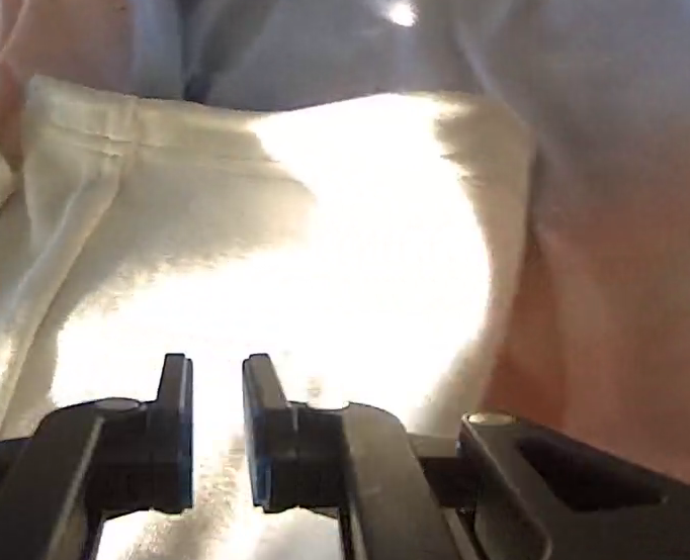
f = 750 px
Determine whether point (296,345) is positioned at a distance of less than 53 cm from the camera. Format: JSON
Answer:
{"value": true}
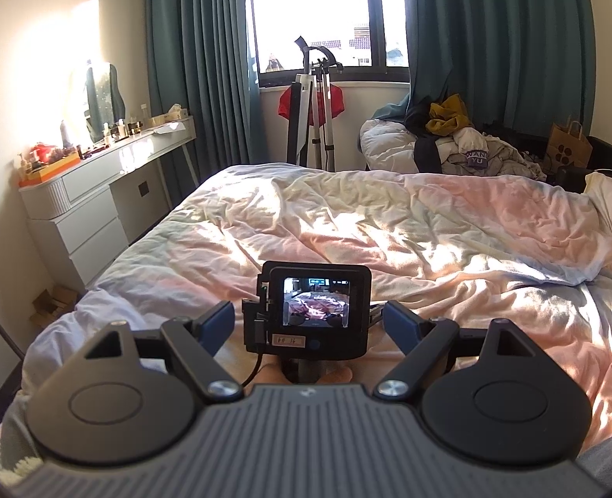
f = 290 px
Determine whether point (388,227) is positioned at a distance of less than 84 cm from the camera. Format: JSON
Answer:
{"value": true}
